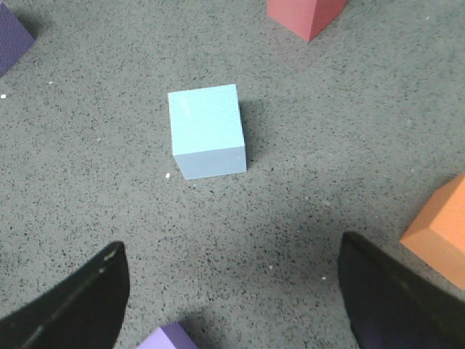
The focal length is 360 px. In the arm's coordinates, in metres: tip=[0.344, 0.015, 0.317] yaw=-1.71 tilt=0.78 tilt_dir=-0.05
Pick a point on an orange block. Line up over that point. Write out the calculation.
Orange block: at (434, 236)
Where the gripper would land: (260, 302)
Gap right in the image: about 0.128 m
Gap up in the image: about 0.039 m
Image right, in the arm's axes = (cos(yaw), sin(yaw)) = (cos(-1.71), sin(-1.71)) = (-0.139, -0.990)
Image up, in the arm's axes = (-sin(yaw), cos(yaw)) = (0.990, -0.139)
Move = gap right * image right + gap up * image up = 0.128 * (-0.139, -0.990) + 0.039 * (0.990, -0.139) = (0.021, -0.132) m
Target = tip + move = (0.344, 0.015) + (0.021, -0.132) = (0.365, -0.117) m
Length of the move = sqrt(0.021^2 + (-0.132)^2) = 0.134 m
Lined up before the move (within 0.02 m)? 0.134 >= 0.02, so no
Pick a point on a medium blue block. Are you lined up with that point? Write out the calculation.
Medium blue block: at (207, 136)
Where the gripper would land: (260, 302)
Gap right in the image: about -0.036 m
Gap up in the image: about 0.125 m
Image right, in the arm's axes = (cos(yaw), sin(yaw)) = (cos(-1.71), sin(-1.71)) = (-0.139, -0.990)
Image up, in the arm's axes = (-sin(yaw), cos(yaw)) = (0.990, -0.139)
Move = gap right * image right + gap up * image up = -0.036 * (-0.139, -0.990) + 0.125 * (0.990, -0.139) = (0.129, 0.018) m
Target = tip + move = (0.344, 0.015) + (0.129, 0.018) = (0.473, 0.033) m
Length of the move = sqrt(0.129^2 + 0.018^2) = 0.130 m
Lined up (within 0.02 m)? 0.130 >= 0.02, so no
